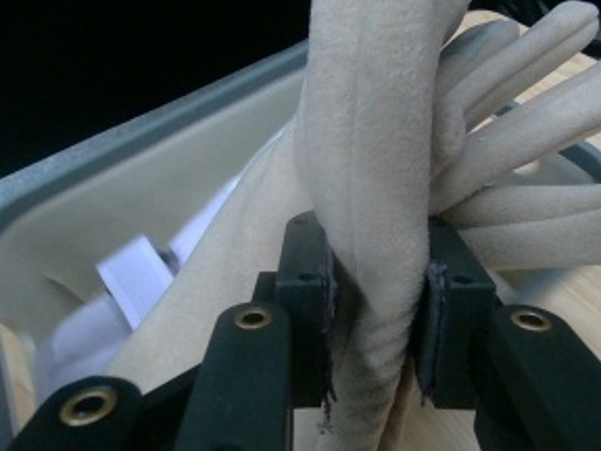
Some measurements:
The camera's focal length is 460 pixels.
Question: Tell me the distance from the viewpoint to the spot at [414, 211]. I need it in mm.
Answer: The camera is 80 mm from the spot at [414, 211].

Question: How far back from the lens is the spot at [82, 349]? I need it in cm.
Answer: The spot at [82, 349] sits about 21.2 cm away.

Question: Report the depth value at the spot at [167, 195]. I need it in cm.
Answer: I'd say 27.9 cm.

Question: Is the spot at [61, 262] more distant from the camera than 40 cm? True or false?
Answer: false

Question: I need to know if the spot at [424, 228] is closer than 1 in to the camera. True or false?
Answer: false

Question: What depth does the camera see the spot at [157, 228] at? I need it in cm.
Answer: 28.6 cm.

